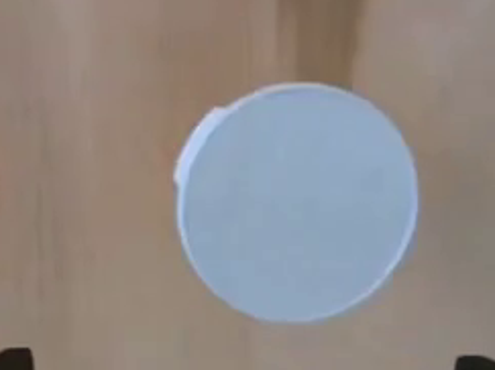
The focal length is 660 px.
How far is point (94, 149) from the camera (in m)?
0.18
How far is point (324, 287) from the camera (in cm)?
12.5
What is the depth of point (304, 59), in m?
0.18
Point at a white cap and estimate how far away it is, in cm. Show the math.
Position in the image: (296, 167)
Endpoints: (178, 203), (416, 203)
Size in pixels = 416 - 178 = 238 px
Real size: about 4.4 cm
Depth = focal length * real size / size in pixels = 660 * 4.4 / 238 = 12.2 cm
